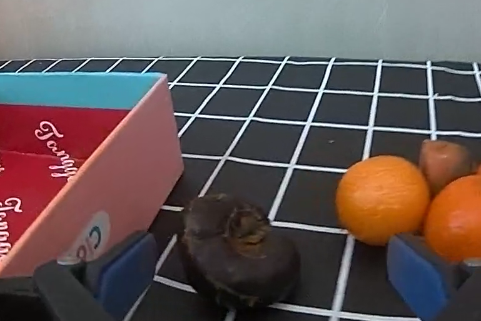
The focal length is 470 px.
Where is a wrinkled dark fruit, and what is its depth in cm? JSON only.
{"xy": [241, 254], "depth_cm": 16.6}
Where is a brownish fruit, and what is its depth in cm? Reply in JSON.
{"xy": [445, 163], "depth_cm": 19.7}
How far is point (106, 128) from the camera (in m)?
0.251
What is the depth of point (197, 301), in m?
0.176
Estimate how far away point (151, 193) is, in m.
0.214
